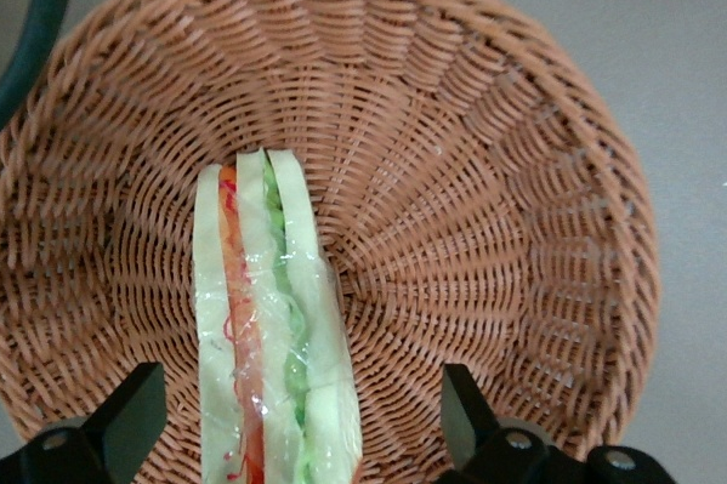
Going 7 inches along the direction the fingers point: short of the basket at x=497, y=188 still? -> No
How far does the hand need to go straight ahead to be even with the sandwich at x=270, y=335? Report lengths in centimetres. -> 0.5 centimetres
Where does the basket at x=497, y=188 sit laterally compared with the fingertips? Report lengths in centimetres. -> Right by 8.7 centimetres
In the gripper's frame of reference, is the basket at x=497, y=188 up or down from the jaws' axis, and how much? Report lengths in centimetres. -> Up by 5.6 centimetres
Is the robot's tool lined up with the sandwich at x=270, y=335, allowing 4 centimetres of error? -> Yes
